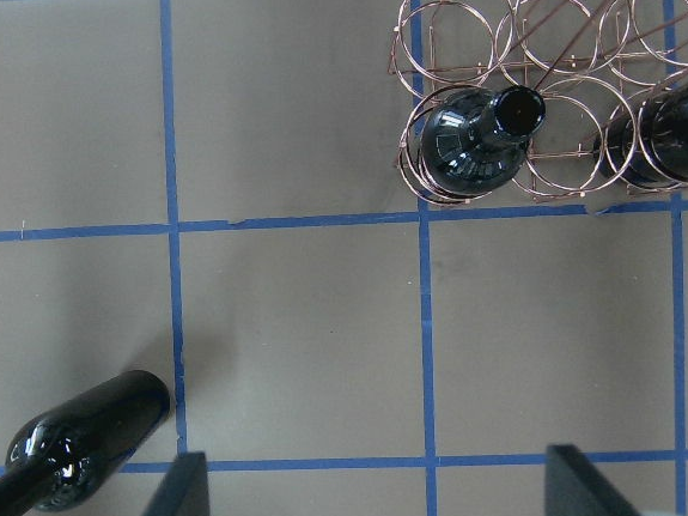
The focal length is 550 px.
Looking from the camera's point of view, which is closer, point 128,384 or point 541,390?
point 128,384

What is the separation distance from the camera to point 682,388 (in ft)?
1.745

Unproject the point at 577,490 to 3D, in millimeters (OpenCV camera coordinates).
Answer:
(54, 53, 128)

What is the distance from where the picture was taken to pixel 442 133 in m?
0.368

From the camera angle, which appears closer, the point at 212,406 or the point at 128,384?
the point at 128,384

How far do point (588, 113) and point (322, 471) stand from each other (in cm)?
41.2

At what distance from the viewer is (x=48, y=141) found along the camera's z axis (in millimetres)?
541

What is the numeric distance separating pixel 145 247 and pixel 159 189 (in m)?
0.058

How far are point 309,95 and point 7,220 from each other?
32.6 cm

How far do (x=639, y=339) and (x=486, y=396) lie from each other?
0.155 meters

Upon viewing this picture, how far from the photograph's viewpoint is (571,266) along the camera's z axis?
531mm

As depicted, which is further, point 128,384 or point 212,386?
point 212,386

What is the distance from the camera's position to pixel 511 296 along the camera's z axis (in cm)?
53.4

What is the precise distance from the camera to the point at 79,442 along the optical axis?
1.289 ft

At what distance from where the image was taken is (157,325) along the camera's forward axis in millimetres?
546

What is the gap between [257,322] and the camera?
543 millimetres

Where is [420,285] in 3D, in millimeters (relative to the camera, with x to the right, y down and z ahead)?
(74, 27, 536)

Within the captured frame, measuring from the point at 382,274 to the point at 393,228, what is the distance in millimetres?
46

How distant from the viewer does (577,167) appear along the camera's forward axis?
52.6 cm

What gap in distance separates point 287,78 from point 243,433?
35.1 cm

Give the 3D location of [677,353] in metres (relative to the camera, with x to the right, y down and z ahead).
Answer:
(0.318, 0.091, 0.531)
